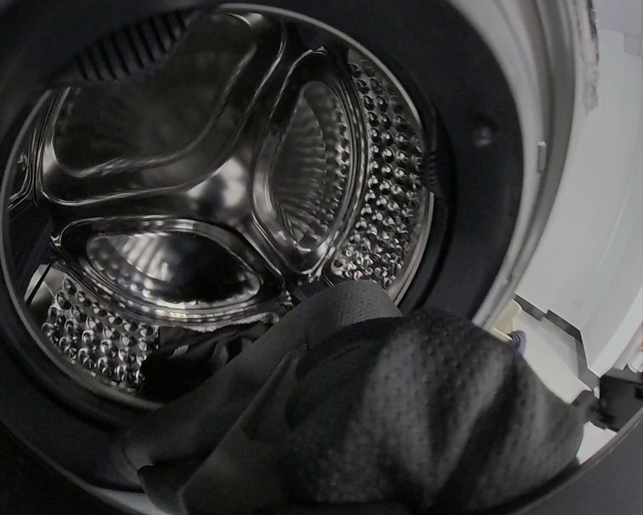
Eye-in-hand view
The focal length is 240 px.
**Question:** need distance the surface at <241, 225> to the surface at <421, 293>
Report lengths in millimeters.
**Answer:** About 258 millimetres.

**Question:** Compute the depth of the surface at <482, 289> in camera coordinates. Report lengths in millimeters.
**Answer:** About 162 millimetres.

**Question:** How far is the surface at <482, 289> from the surface at <495, 245>? Report lengths in millimeters.
**Answer:** About 38 millimetres.

